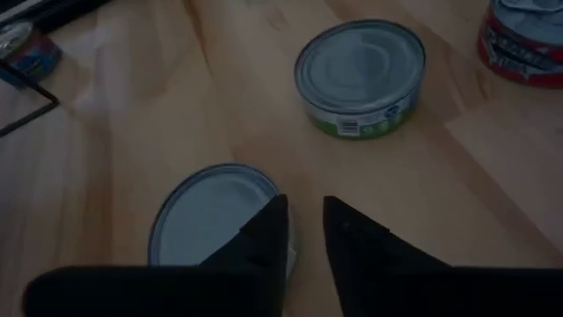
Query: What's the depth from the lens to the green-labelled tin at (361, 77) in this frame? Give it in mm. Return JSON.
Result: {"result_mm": 187}
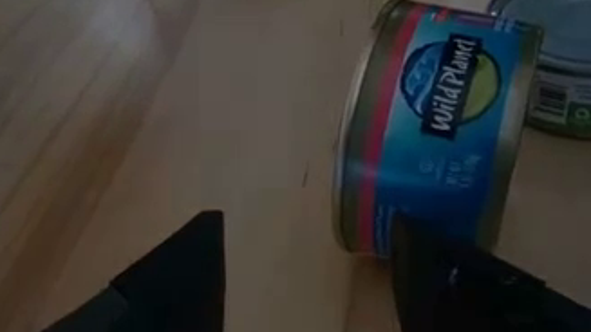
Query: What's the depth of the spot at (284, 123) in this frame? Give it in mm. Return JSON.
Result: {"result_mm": 278}
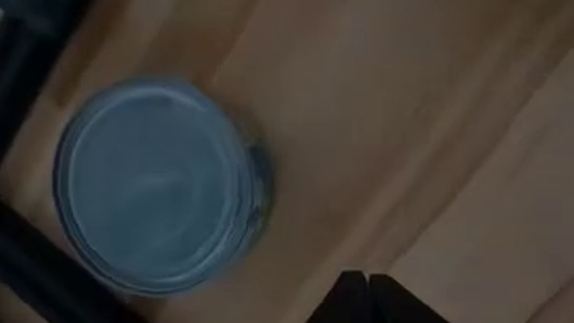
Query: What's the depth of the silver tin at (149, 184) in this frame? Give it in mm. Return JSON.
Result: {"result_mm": 223}
